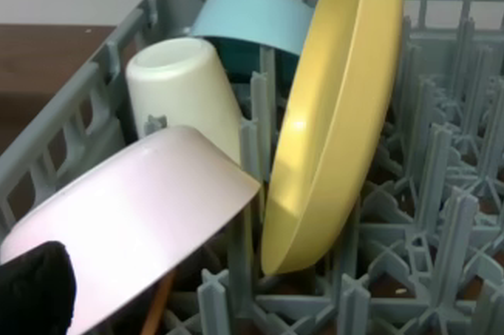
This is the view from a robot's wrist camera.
Prompt: move needed by the fingertips to reach the thin wooden stick, gripper frame
Answer in a sentence.
Response: I'd say 0.081 meters to the left, 0.131 meters down and 0.102 meters forward.

Prompt: how much to nudge the hand left or right for the pinkish-white bowl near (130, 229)
Tell me briefly.
Response: Looks like 0.068 meters to the left.

Prompt: Would a 0.2 meters advance of the TCP along its approach vector fall short of the pinkish-white bowl?
Response: No.

